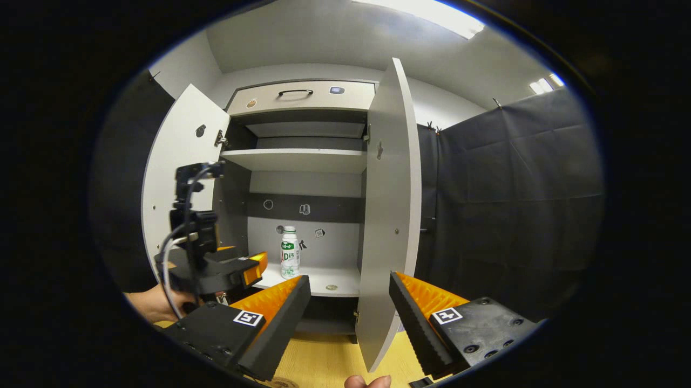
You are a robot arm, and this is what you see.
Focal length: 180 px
Tell me how far into the scene the point at x=330, y=284 sits, measured from the camera. (in meters)
0.471 m.

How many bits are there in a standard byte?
Eight bits

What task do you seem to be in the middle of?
I seem to be reaching into an open cabinet, probably to pick up or place an item on its shelf.

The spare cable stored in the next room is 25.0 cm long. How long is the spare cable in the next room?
The spare cable is 25.0 cm long.

Is the distance from the camera to the point at x=472, y=144 smaller than the distance from the camera to the bottle @ x=290, y=260? (Y/N)
N.

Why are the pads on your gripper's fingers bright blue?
They aren't blue; the pads on my gripper's fingers are orange.

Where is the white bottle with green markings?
It is standing on a lower shelf inside the open cabinet.

